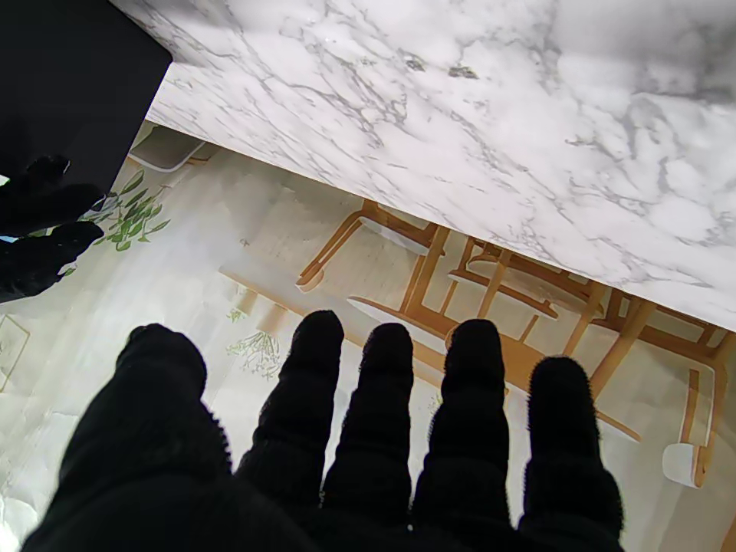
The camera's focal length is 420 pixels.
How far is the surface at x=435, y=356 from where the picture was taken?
About 58.9 centimeters.

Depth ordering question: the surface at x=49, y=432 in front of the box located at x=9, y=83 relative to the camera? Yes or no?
No.

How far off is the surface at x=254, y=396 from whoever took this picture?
About 62.2 centimeters.

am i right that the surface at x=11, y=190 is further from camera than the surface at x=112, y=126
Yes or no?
No.

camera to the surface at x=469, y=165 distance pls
About 28.9 centimeters.

